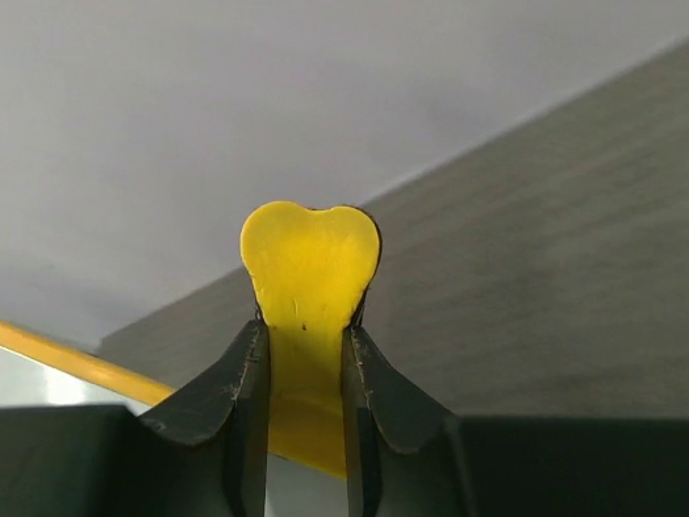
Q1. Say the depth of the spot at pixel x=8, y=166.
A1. Maybe 0.309 m.

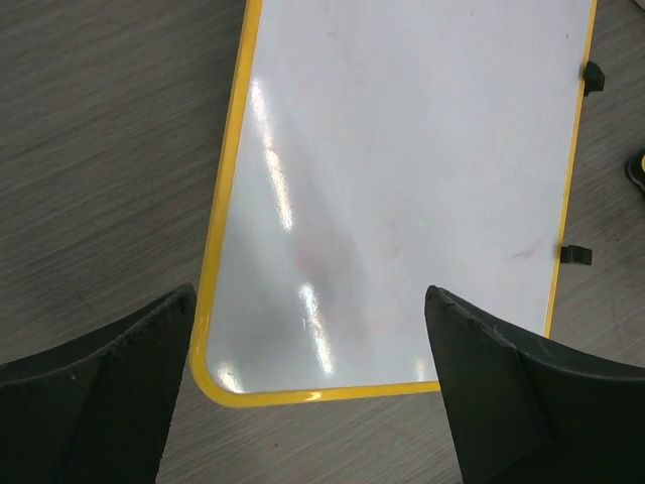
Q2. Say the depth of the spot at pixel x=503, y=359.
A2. Maybe 0.090 m.

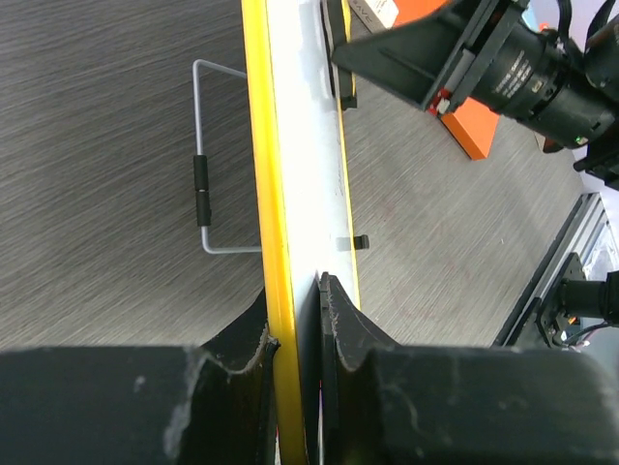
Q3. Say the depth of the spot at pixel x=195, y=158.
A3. Maybe 0.305 m.

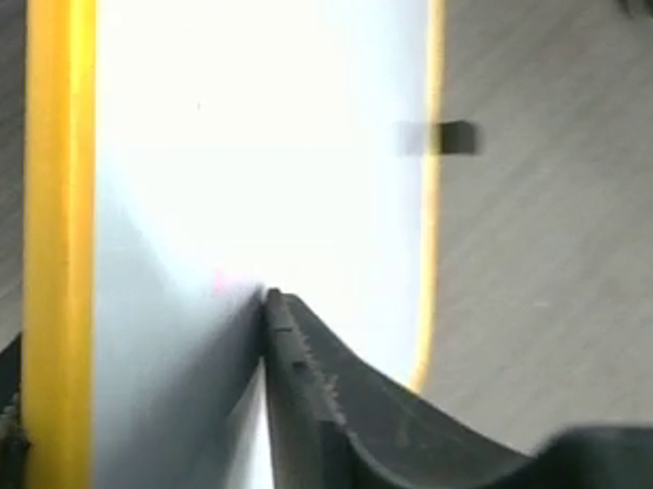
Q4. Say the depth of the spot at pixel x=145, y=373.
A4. Maybe 0.105 m.

